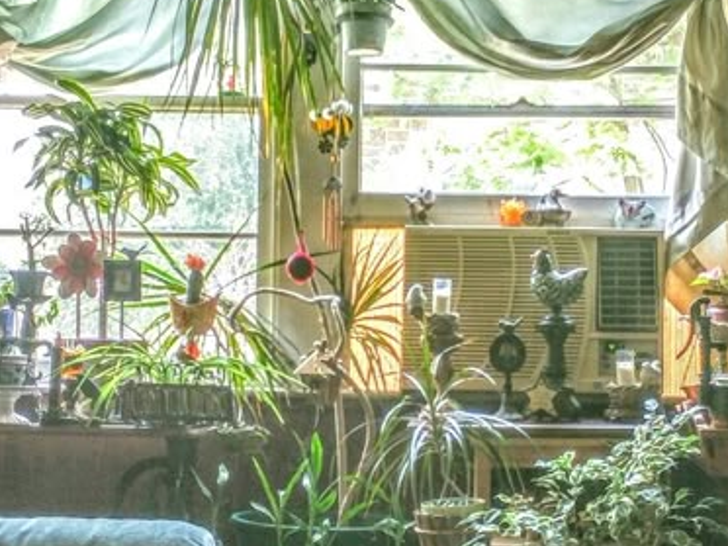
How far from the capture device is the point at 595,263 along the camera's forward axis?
3910 mm

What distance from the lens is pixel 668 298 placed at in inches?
156

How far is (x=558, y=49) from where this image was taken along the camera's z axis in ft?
13.1

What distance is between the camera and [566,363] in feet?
12.8

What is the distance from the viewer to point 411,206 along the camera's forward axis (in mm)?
4068

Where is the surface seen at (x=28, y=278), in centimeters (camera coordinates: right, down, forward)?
(-84, 1, 380)

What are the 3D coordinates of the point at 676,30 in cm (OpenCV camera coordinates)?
(88, -69, 417)

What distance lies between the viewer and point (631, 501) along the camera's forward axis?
10.8 ft

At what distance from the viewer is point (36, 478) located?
13.3ft

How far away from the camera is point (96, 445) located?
4.06 metres

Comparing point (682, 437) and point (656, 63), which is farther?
point (656, 63)

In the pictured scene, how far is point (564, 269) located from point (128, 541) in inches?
61.3

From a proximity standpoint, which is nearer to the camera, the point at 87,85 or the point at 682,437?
the point at 682,437

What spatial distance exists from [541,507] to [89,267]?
125 cm

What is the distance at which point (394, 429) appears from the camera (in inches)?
154

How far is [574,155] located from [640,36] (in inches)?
15.5

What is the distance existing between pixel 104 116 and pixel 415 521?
1.27 meters

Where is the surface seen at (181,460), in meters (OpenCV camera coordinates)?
(-0.45, 0.46, 3.72)

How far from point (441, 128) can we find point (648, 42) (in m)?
0.63

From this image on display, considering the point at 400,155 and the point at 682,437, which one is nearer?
the point at 682,437

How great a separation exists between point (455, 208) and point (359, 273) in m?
0.35
